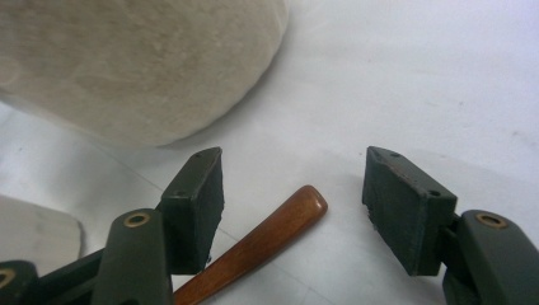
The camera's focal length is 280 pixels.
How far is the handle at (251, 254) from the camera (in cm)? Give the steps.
True size ≈ 1.3 cm
Endpoints: (240, 241), (260, 264)
Size in the image = sqrt((260 - 240)^2 + (264 - 241)^2) = 30 px
Depth = focal length * true size / size in the image = 280 * 1.3 / 30 = 12.1 cm
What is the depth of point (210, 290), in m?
0.12
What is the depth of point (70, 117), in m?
0.12
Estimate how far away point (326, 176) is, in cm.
12.7
